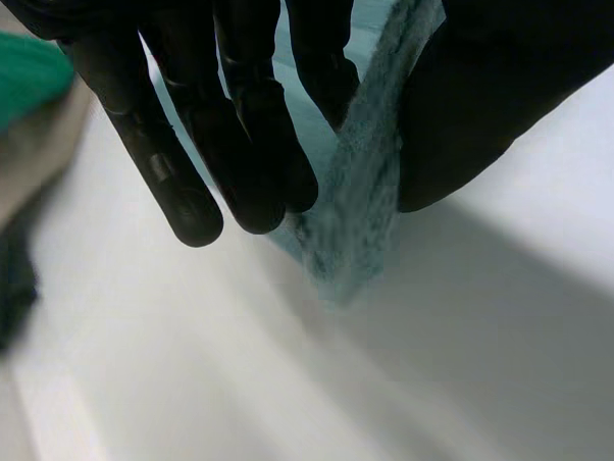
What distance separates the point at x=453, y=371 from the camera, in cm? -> About 17.9 centimeters
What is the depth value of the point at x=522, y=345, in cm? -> About 17.2 centimeters
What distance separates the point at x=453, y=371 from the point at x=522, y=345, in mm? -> About 32 millimeters
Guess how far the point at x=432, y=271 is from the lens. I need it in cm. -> About 19.4 centimeters
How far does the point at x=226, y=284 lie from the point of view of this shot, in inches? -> About 9.8 inches
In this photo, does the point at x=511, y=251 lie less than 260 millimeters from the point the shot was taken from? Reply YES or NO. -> YES
